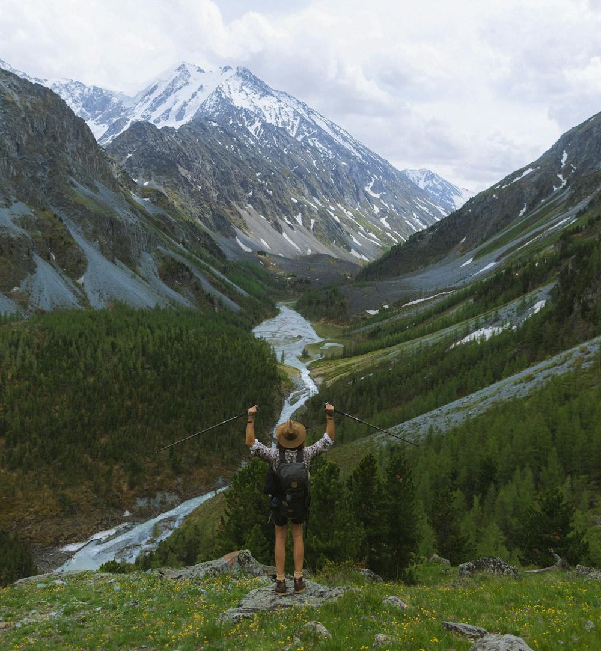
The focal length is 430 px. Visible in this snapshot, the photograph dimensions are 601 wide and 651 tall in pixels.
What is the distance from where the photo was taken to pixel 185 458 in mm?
74812

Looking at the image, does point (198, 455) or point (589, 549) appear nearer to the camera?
point (589, 549)

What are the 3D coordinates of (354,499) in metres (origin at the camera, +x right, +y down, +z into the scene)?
(3.73, 11.94, 29.19)

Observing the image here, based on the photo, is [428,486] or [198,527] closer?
[428,486]

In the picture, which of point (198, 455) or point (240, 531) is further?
point (198, 455)

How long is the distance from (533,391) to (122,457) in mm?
61628

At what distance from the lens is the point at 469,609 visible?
11484 mm

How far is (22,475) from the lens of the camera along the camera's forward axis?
2415 inches

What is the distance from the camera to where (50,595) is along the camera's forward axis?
16062 mm

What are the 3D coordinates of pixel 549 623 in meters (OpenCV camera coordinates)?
(5.85, 7.01, 10.04)

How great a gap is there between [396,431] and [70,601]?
5481 cm

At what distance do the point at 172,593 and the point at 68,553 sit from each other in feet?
168

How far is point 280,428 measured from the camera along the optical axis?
444 inches

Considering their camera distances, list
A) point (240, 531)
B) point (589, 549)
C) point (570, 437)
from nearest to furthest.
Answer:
point (589, 549) → point (240, 531) → point (570, 437)

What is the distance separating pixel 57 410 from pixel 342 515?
62.3 meters

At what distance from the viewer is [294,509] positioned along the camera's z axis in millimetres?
11141

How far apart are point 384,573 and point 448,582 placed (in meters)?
10.1

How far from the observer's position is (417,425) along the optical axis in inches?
2461

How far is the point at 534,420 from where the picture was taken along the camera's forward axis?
43.6 meters

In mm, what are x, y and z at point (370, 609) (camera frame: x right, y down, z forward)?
(1791, 7255, 10898)

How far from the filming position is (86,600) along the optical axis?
604 inches

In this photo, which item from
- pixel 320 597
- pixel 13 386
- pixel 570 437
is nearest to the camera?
pixel 320 597

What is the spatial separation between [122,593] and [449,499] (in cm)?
2416
